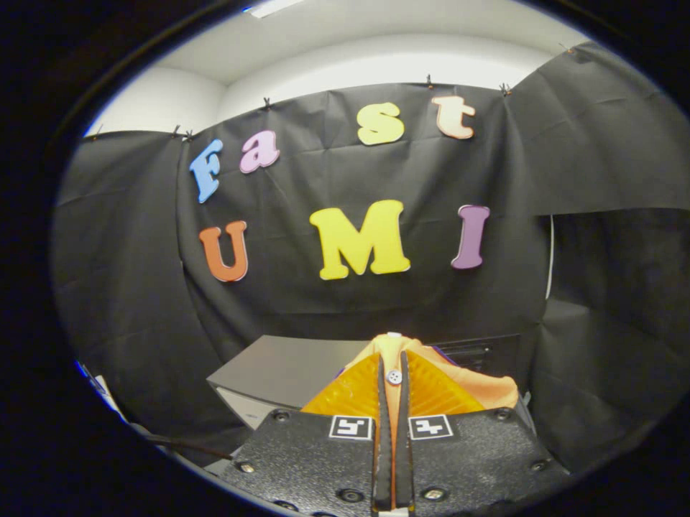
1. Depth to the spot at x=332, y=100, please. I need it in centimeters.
81.8 centimeters
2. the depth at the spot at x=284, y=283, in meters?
0.967 meters
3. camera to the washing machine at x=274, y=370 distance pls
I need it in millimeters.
504 millimeters
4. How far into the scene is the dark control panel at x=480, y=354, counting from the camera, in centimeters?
48.5 centimeters
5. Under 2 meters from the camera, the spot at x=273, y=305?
yep
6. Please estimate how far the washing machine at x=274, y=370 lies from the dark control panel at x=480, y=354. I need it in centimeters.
53.8 centimeters
